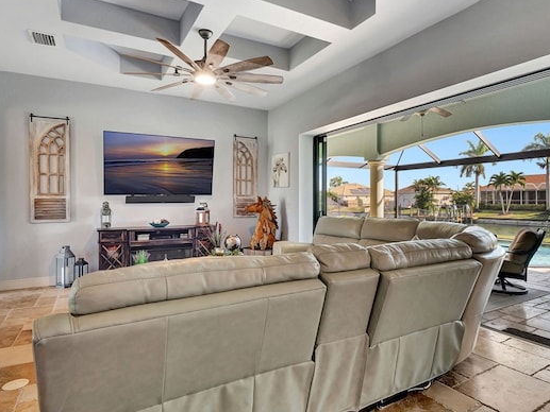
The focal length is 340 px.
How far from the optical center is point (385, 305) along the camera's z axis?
5.79ft

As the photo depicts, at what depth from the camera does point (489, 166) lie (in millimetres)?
5619

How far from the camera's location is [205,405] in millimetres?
1454

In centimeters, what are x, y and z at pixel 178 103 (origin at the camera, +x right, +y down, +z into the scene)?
(-159, -169, 564)

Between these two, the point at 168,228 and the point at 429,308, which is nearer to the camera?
the point at 429,308

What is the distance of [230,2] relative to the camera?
286cm

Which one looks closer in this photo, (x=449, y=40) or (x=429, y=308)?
(x=429, y=308)

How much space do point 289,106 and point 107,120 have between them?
9.27 ft

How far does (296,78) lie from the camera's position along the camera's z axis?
182 inches

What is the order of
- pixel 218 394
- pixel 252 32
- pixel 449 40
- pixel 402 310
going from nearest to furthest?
pixel 218 394, pixel 402 310, pixel 449 40, pixel 252 32

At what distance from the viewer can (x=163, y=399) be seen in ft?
4.47

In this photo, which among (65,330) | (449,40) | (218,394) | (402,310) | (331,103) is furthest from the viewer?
(331,103)

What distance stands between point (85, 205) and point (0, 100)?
1680 millimetres

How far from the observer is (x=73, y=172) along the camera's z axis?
16.4 ft

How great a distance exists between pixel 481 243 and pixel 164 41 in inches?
112

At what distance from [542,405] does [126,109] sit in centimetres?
579

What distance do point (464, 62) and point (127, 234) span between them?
15.1ft

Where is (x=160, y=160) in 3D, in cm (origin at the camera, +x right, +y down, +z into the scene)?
(-183, -72, 549)

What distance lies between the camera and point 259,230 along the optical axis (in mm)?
5358

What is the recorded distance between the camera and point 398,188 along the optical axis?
681cm

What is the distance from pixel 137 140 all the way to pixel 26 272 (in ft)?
7.76

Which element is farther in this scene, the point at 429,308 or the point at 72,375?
the point at 429,308

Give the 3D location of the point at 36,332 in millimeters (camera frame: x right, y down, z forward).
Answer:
(-755, 403, 1107)
